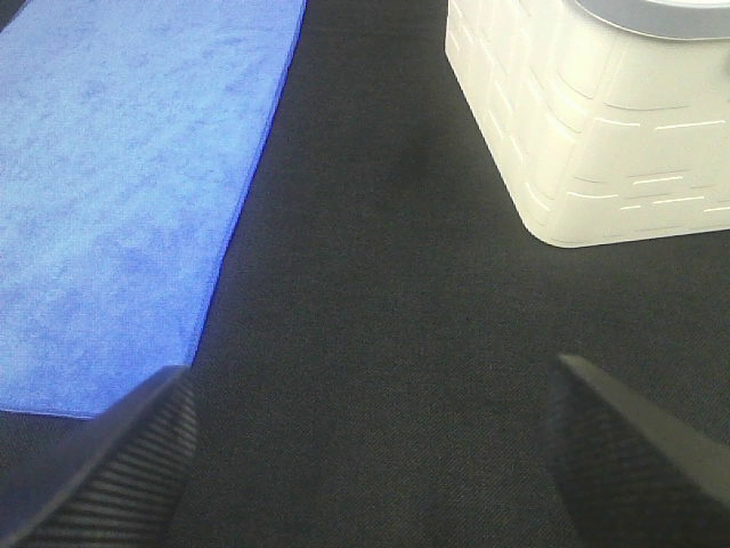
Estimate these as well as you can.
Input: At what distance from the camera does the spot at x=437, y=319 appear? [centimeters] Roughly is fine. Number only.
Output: 40
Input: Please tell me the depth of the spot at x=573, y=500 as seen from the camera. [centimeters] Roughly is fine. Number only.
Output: 11
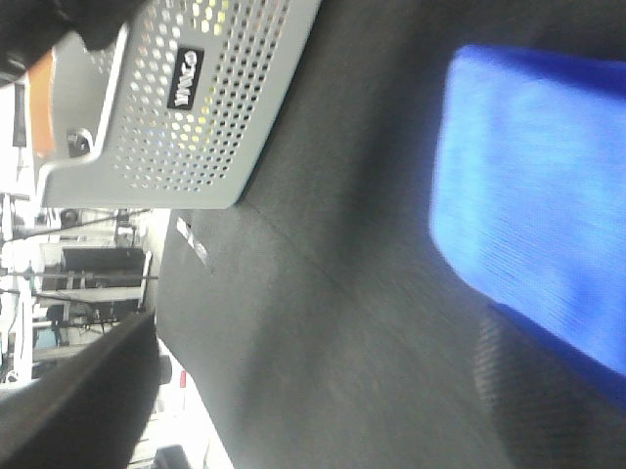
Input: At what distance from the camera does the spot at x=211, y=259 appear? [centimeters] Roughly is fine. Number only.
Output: 56
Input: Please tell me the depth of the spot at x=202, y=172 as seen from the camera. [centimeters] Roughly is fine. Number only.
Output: 46
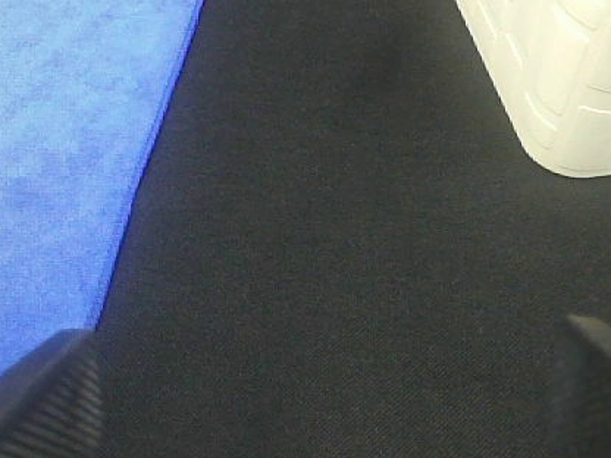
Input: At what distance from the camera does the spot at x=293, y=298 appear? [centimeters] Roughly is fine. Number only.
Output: 39
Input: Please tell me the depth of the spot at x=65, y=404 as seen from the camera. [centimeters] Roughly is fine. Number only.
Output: 11
